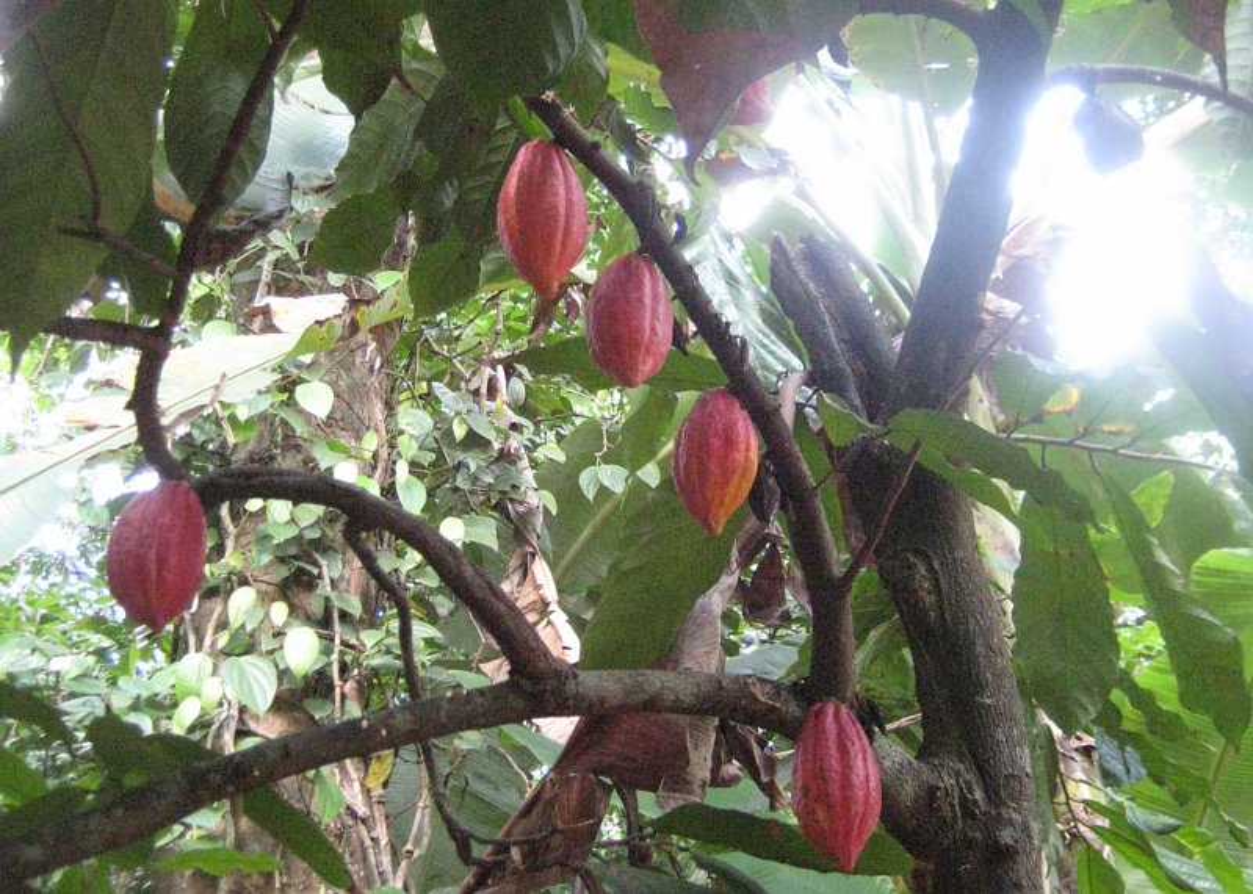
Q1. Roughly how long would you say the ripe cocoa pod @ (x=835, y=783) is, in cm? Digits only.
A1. 16.1

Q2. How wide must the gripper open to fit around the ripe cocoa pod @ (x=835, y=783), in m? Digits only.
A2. 0.080

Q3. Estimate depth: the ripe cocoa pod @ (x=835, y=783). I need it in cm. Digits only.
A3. 140.1

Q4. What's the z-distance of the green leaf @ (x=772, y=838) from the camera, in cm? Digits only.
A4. 154.4

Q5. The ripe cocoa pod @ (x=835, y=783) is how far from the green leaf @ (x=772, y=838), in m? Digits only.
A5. 0.174

